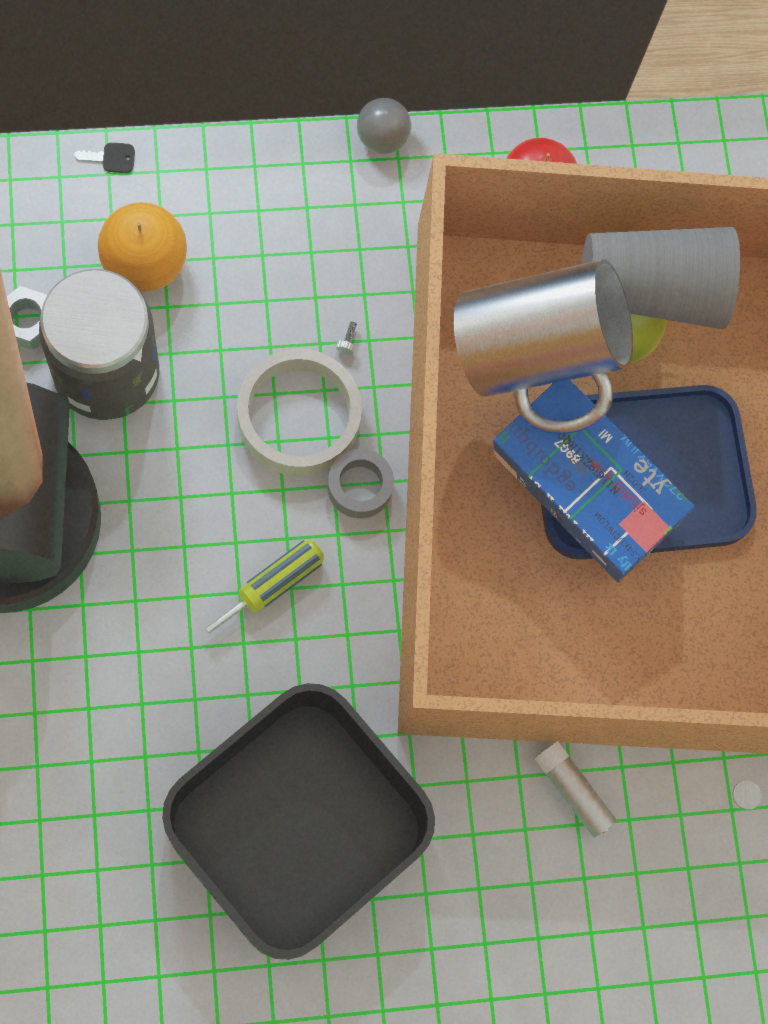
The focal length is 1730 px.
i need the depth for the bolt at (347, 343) 4.3 feet
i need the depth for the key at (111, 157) 4.4 feet
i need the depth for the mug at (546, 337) 3.8 feet
